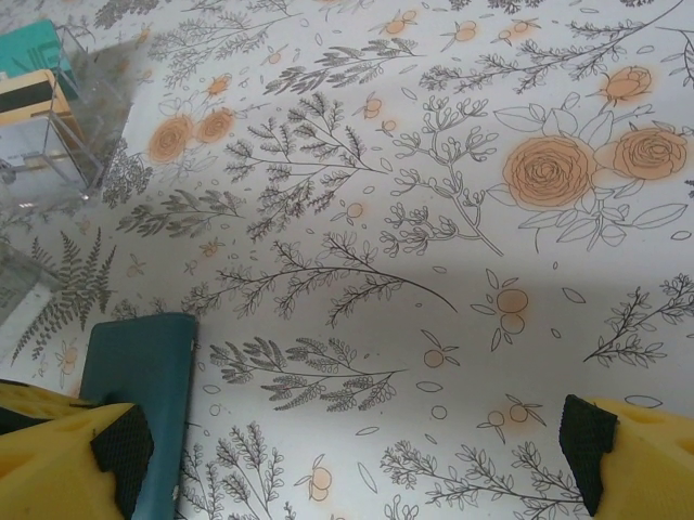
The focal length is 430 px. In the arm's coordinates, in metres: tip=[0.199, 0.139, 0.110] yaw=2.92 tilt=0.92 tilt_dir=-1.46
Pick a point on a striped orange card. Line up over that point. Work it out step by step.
Striped orange card: at (27, 95)
Spot straight below the gripper: (445, 431)
Error right in the image ≈ -0.275 m
Error up in the image ≈ 0.237 m
Image right, in the arm's axes = (cos(yaw), sin(yaw)) = (cos(2.92), sin(2.92)) = (-0.976, 0.220)
Image up, in the arm's axes = (-sin(yaw), cos(yaw)) = (-0.220, -0.976)
Move = error right × image right + error up × image up = -0.275 × (-0.976, 0.220) + 0.237 × (-0.220, -0.976) = (0.216, -0.292) m
Goal = tip + move = (0.199, 0.139) + (0.216, -0.292) = (0.415, -0.153) m
Distance to move = √(0.216² + (-0.292)²) = 0.363 m
Lined up before the move (within 0.02 m)? 0.363 ≥ 0.02, so no
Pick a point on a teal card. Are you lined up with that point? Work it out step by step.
Teal card: at (33, 43)
Spot straight below the gripper: (445, 431)
Error right in the image ≈ -0.266 m
Error up in the image ≈ 0.273 m
Image right, in the arm's axes = (cos(yaw), sin(yaw)) = (cos(2.92), sin(2.92)) = (-0.976, 0.220)
Image up, in the arm's axes = (-sin(yaw), cos(yaw)) = (-0.220, -0.976)
Move = error right × image right + error up × image up = -0.266 × (-0.976, 0.220) + 0.273 × (-0.220, -0.976) = (0.200, -0.325) m
Goal = tip + move = (0.199, 0.139) + (0.200, -0.325) = (0.399, -0.186) m
Distance to move = √(0.200² + (-0.325)²) = 0.382 m
Lined up (within 0.02 m)? 0.382 ≥ 0.02, so no
